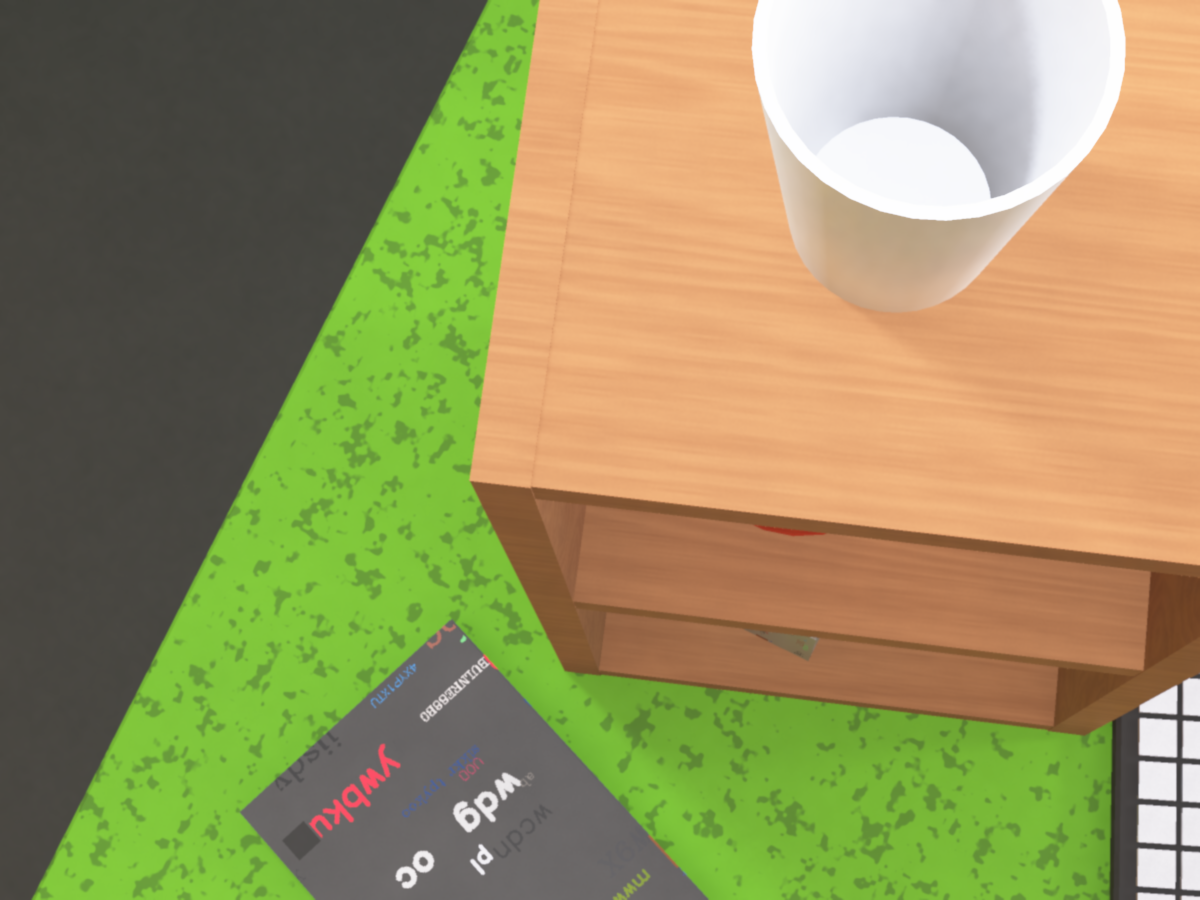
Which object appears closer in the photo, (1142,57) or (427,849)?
(1142,57)

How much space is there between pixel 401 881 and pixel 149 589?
0.751 metres

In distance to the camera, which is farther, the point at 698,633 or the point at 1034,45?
the point at 698,633

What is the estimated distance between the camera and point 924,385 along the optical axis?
1.889ft

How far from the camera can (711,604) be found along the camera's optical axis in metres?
0.764

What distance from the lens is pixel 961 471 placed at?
570 mm

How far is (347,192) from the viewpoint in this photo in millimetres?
1709

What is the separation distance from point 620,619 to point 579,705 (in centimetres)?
4.5

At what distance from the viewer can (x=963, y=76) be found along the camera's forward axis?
1.833 ft

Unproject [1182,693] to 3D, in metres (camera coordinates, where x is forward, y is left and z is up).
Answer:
(0.946, -0.259, -0.108)

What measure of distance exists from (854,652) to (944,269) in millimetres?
451

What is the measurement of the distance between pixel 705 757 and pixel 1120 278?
0.437 m

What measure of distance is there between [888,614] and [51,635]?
1.027 m

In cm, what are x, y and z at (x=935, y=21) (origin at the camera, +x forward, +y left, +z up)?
(54.0, -8.5, 10.9)

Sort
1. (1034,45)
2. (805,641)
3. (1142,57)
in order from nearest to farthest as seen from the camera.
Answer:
1. (1034,45)
2. (1142,57)
3. (805,641)

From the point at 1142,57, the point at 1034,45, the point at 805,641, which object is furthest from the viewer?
the point at 805,641

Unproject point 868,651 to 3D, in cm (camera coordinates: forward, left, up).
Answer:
(95.4, -12.1, -9.1)

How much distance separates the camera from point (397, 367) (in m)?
1.012

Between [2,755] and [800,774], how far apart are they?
86.0cm

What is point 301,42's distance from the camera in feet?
5.710

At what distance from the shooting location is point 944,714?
0.952m

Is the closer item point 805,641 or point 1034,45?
point 1034,45

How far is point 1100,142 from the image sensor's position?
1.933ft
